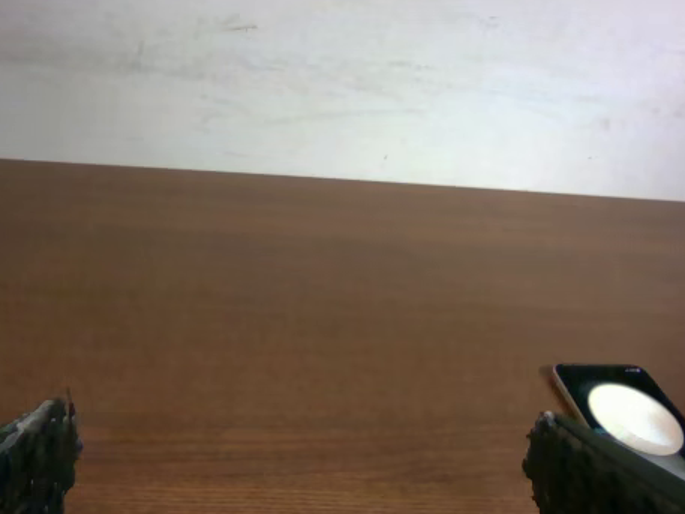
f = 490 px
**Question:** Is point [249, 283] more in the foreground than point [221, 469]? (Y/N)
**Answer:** N

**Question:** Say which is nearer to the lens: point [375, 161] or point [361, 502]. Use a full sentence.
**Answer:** From the camera's viewpoint, the closer of point [375, 161] and point [361, 502] is point [361, 502].

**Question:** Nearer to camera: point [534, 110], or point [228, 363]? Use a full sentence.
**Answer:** Between point [534, 110] and point [228, 363], the one closer to the camera is point [228, 363].

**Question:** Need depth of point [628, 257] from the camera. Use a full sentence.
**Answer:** From the lens, point [628, 257] is about 53.5 cm away.

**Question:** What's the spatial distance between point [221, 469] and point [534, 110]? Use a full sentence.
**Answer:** Point [221, 469] and point [534, 110] are 53.6 cm apart.

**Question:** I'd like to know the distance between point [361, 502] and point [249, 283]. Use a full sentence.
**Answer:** The vector from point [361, 502] to point [249, 283] has a length of 20.8 cm.

